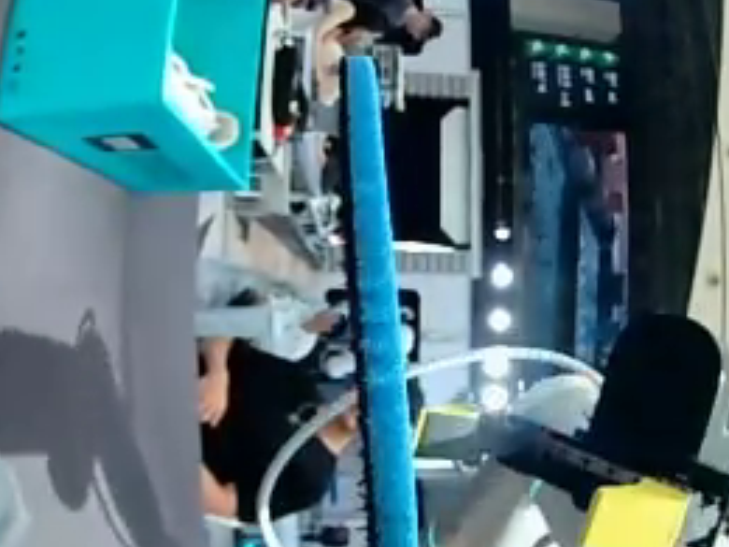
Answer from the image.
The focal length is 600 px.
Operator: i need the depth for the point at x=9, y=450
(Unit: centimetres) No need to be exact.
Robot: Close to 38 centimetres.
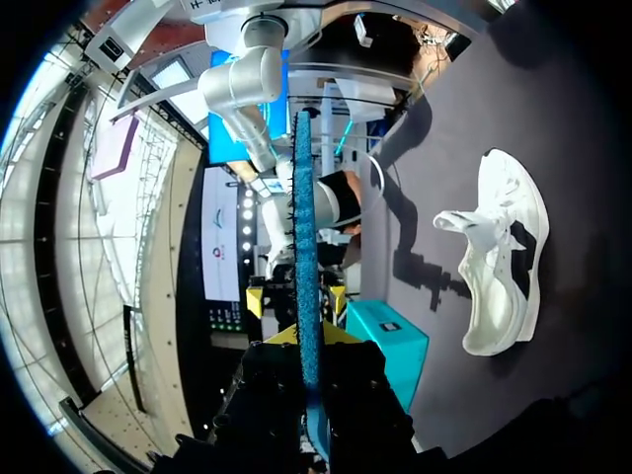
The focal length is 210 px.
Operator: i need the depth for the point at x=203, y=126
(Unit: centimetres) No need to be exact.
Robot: Close to 338 centimetres.
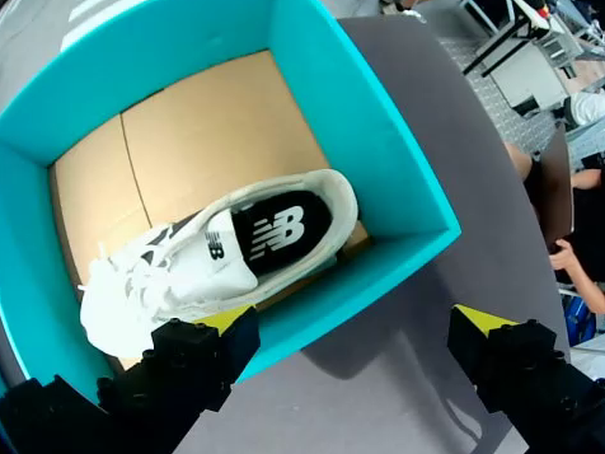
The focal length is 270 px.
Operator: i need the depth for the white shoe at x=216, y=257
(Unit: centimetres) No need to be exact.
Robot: Close to 16 centimetres.
